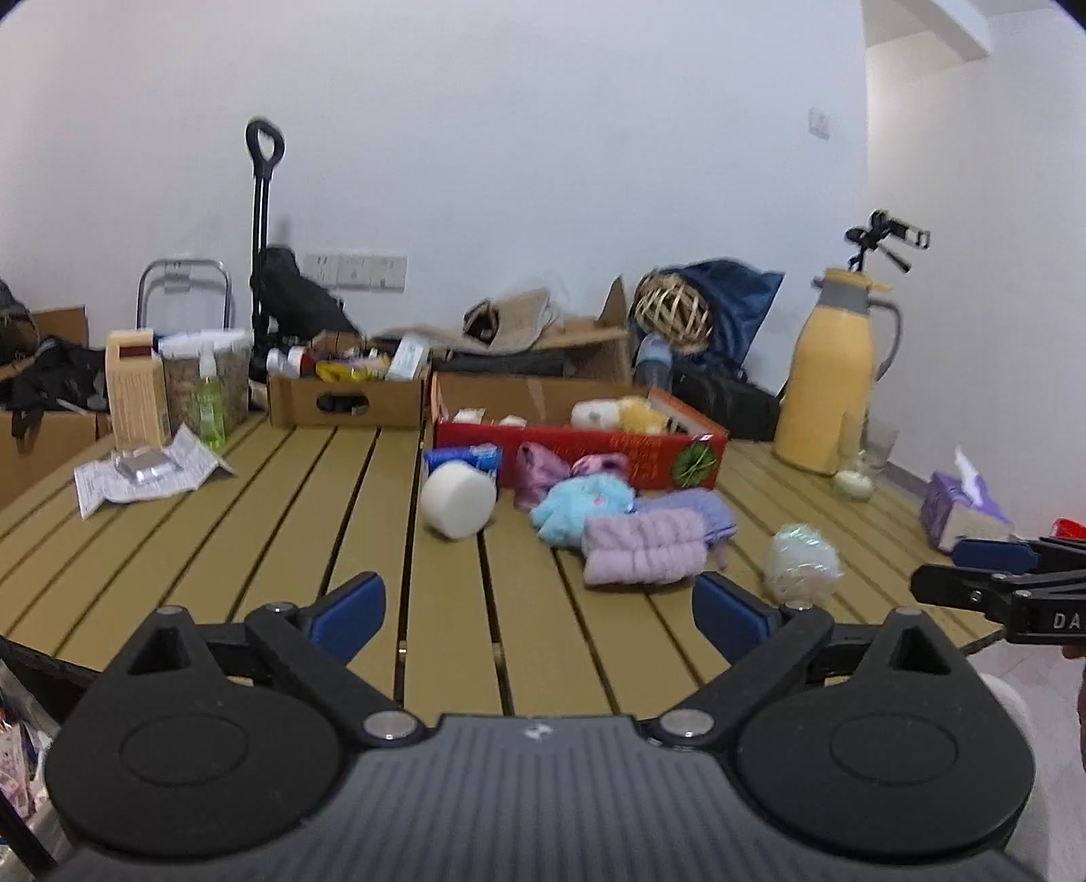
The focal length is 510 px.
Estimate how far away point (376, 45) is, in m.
0.916
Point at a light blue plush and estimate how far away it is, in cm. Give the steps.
Position in the image: (575, 501)
Edge pixels: (539, 537), (619, 479)
Span in pixels = √((619 - 539)² + (537 - 479)²) = 99 px
True span ≈ 8.6 cm
Distance = focal length × true span / span in pixels = 510 × 8.6 / 99 = 44.3 cm
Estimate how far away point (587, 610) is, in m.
0.346
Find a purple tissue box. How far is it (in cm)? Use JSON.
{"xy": [948, 513], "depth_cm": 45.0}
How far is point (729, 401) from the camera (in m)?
0.786
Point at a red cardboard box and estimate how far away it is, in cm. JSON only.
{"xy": [677, 461], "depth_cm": 54.7}
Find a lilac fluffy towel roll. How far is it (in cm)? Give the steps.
Position in the image: (653, 546)
Edge pixels: (643, 513), (646, 583)
Span in pixels = √((646 - 643)² + (583 - 513)²) = 70 px
True span ≈ 5.4 cm
Distance = focal length × true span / span in pixels = 510 × 5.4 / 70 = 39.3 cm
